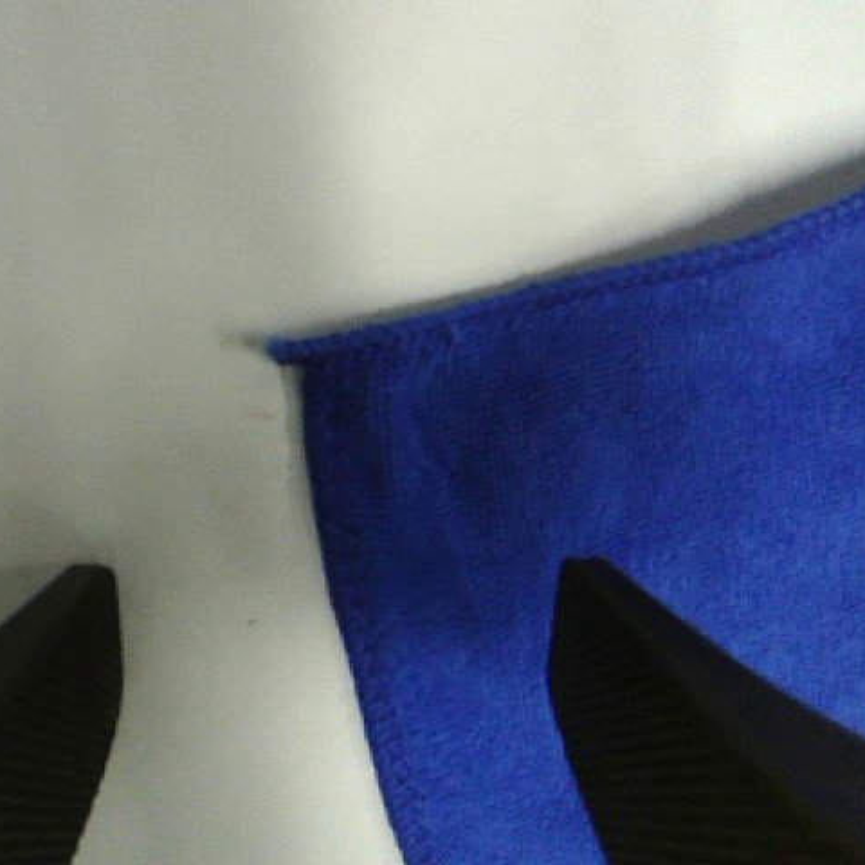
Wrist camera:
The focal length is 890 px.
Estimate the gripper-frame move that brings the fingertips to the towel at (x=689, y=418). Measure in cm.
5.5 cm to the right, 2.0 cm up and 2.4 cm forward
